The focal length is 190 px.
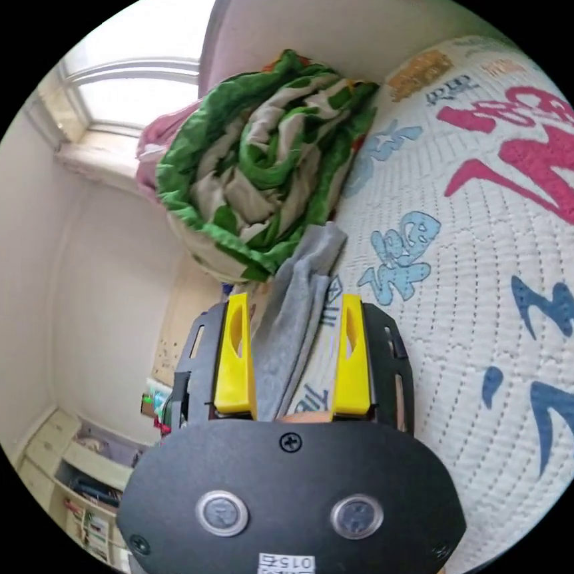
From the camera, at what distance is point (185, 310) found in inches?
85.86

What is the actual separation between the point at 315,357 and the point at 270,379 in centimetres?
12.2

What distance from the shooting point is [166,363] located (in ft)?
6.824

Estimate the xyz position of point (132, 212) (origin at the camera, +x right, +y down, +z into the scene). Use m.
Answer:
(-2.119, -1.046, 1.966)

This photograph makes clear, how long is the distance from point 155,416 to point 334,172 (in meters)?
3.239

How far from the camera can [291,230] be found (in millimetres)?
369

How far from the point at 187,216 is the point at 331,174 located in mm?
284

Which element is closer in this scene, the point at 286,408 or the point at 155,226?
the point at 286,408

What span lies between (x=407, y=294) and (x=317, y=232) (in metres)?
0.194

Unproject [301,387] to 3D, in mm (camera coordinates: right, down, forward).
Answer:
(19, 133, 227)

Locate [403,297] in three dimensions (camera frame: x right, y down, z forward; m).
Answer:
(0.102, 0.008, 0.146)

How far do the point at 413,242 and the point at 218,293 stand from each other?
234.1 centimetres

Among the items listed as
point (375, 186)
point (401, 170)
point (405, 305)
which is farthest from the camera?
point (375, 186)

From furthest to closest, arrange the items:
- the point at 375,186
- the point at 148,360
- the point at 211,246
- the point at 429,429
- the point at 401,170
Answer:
the point at 148,360, the point at 211,246, the point at 375,186, the point at 401,170, the point at 429,429

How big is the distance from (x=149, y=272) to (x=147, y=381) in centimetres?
148.8

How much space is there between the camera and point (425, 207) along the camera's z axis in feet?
0.481

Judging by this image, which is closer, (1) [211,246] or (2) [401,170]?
(2) [401,170]

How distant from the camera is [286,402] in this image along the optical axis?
0.238 meters

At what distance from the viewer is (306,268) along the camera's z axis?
26.4 centimetres

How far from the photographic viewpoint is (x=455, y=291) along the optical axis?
0.100m

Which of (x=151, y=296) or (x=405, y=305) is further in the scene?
(x=151, y=296)

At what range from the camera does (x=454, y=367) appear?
0.271 ft

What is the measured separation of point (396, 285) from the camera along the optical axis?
6.23 inches
